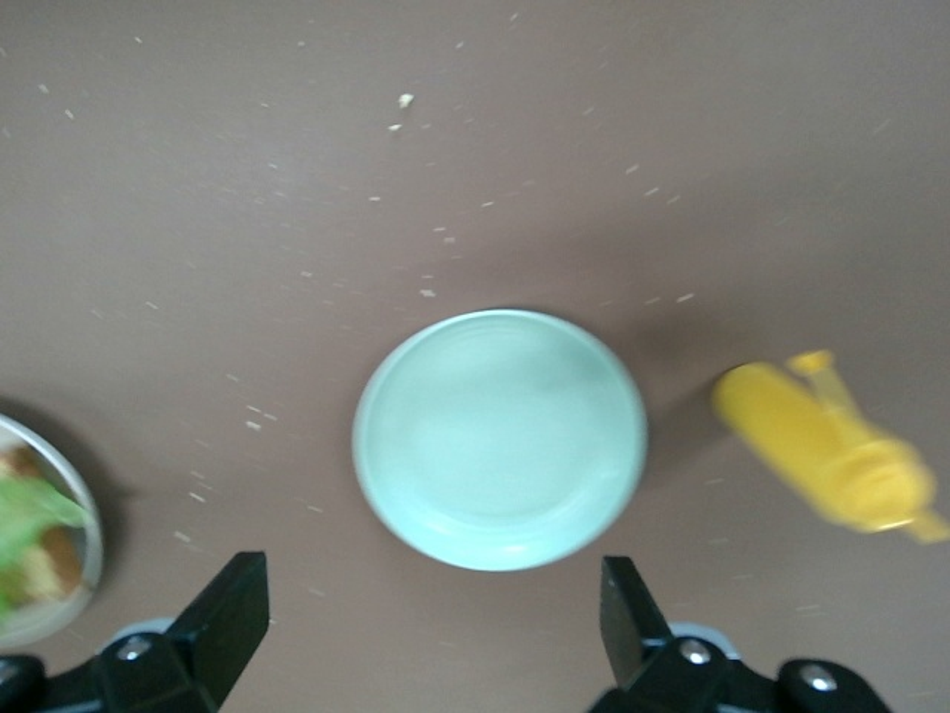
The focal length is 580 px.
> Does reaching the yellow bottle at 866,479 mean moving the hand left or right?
right
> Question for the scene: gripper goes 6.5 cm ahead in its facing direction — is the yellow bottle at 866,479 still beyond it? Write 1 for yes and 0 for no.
1
